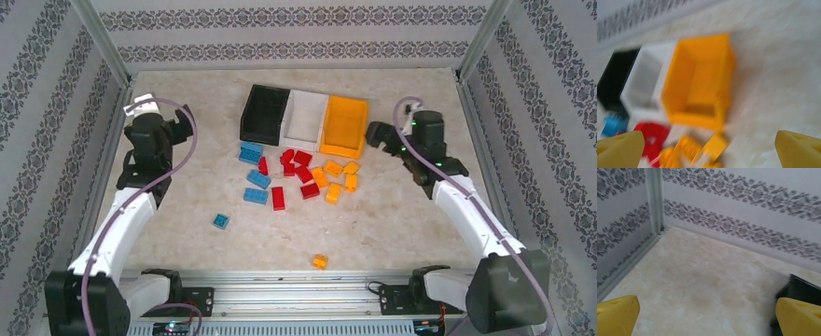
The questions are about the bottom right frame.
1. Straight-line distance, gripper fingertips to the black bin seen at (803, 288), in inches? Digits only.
15.0
